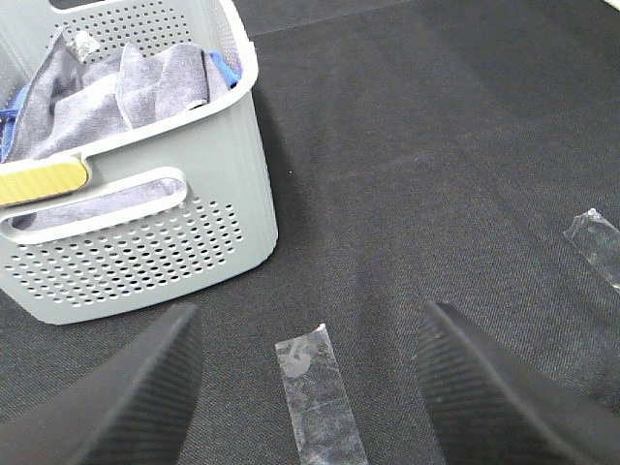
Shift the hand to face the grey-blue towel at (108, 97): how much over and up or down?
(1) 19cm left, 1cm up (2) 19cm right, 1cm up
(1) 19cm left, 1cm up

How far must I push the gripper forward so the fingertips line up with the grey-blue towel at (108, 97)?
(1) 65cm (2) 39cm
(2) 39cm

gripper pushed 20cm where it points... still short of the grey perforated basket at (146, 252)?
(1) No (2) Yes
(2) Yes

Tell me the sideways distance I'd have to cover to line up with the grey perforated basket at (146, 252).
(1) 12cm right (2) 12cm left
(2) 12cm left

